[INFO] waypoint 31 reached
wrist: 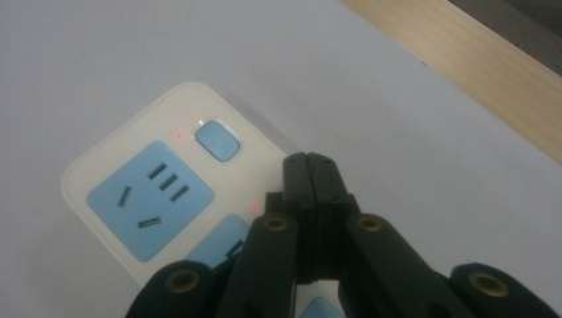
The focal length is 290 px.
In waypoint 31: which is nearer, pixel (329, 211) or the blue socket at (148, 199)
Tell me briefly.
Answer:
pixel (329, 211)
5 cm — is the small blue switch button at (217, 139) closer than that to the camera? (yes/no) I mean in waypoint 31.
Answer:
No
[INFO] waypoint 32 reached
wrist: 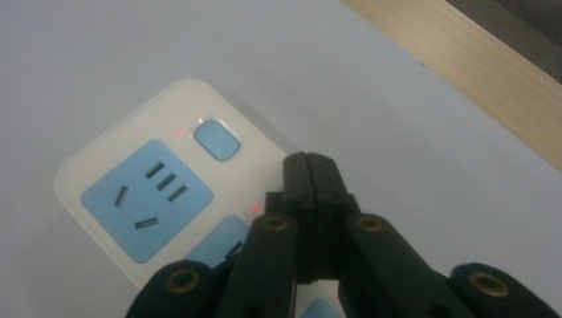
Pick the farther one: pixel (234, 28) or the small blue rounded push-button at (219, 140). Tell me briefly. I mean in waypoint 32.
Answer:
Probably pixel (234, 28).
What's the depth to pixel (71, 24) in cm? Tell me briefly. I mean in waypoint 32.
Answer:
Depth: 15.8 cm.
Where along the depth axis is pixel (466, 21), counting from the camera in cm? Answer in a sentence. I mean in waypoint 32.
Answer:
Its depth is about 23.7 cm.
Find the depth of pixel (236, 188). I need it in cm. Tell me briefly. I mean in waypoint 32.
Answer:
11.0 cm, roughly.
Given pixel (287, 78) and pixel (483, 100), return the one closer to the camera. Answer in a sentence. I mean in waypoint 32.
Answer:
That would be pixel (287, 78).
